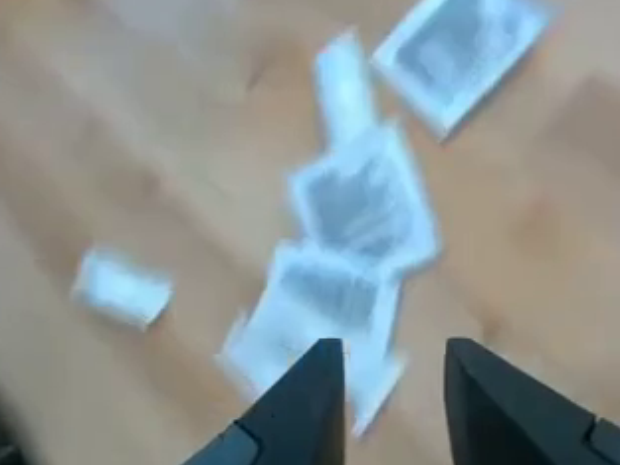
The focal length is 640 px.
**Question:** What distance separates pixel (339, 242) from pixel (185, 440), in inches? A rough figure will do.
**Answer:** About 4 in apart.

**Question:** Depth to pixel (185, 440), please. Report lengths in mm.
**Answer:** I'd say 263 mm.

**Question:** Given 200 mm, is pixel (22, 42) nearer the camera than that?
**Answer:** No.

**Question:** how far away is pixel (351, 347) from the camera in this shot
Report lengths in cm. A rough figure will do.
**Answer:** Maybe 23 cm.

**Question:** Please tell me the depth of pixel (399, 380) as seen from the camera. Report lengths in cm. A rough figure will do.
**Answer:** The camera is 22 cm from pixel (399, 380).

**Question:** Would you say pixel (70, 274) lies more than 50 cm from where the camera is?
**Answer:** No.

